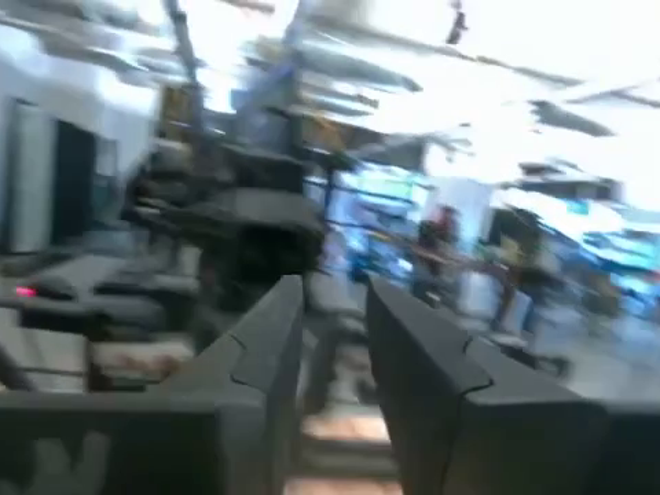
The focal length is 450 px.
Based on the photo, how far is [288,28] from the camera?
4.53 meters

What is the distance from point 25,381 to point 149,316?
0.41 meters

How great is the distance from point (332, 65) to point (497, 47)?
1674 millimetres

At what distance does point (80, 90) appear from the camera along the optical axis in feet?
15.67

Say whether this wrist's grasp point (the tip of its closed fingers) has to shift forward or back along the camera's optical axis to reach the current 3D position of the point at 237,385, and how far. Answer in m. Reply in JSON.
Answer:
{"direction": "back", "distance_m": 0.051}

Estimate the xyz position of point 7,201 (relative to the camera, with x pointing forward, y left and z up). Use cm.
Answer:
(453.8, 347.6, 49.7)

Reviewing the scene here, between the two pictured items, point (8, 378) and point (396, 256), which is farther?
point (396, 256)

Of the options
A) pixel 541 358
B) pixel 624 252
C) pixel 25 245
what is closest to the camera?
pixel 541 358

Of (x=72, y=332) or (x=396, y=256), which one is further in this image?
(x=396, y=256)

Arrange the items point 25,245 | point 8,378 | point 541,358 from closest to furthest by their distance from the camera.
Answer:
1. point 8,378
2. point 541,358
3. point 25,245

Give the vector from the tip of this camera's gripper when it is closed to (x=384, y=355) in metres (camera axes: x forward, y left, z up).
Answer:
(-0.018, -0.008, -0.003)

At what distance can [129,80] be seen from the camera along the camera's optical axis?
4.83m

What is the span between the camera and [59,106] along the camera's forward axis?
472.9 centimetres

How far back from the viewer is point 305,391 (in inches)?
9.27

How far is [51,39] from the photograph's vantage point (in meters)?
4.66

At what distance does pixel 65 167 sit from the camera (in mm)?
4784

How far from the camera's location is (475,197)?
5.23 m

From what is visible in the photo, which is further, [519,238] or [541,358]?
[519,238]

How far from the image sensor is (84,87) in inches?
188.00

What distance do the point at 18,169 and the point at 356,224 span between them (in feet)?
12.49

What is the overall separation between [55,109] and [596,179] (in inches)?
236.39

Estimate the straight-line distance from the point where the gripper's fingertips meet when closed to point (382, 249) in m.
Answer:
5.30

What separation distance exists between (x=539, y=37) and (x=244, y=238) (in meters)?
4.88

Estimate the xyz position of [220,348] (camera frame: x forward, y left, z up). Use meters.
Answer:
(0.069, 0.017, -0.016)

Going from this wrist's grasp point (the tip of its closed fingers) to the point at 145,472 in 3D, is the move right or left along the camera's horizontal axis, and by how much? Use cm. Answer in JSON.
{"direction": "left", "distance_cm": 1.7}

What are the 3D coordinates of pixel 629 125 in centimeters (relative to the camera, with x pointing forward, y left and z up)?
(496.3, -318.6, 130.0)

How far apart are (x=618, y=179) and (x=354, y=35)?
326.6 centimetres
